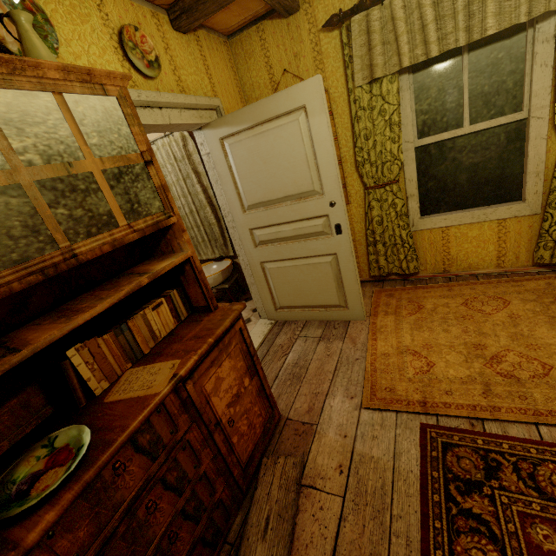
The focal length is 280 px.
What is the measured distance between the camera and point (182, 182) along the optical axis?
3.74 m

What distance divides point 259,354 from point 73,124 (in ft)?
7.40

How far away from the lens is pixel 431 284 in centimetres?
302

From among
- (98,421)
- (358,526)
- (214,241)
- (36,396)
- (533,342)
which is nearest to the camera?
(98,421)

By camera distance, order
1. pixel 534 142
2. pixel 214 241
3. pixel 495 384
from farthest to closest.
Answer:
pixel 214 241
pixel 534 142
pixel 495 384

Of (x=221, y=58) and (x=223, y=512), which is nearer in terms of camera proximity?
(x=223, y=512)

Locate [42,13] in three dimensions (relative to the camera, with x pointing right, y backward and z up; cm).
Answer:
(-116, -137, 130)

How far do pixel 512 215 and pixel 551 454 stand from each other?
206cm

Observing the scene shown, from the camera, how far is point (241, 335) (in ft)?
5.56

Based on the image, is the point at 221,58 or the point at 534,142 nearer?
the point at 534,142

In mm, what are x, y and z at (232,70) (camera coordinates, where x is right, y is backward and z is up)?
(-472, -2877, 2144)

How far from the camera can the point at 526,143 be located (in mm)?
2373

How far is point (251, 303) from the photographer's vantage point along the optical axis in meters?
3.86

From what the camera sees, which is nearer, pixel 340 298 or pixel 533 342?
pixel 533 342

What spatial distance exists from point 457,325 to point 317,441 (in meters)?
1.53

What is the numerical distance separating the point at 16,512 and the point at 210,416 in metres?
0.74

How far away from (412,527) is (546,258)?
2615mm

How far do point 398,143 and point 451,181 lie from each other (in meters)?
0.67

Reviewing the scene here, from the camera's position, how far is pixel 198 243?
416 cm

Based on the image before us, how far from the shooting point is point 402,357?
2197 millimetres

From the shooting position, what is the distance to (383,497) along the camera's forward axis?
142 centimetres

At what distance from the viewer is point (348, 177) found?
3010 mm

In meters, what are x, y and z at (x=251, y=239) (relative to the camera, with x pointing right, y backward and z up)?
(-0.27, -2.83, 0.39)
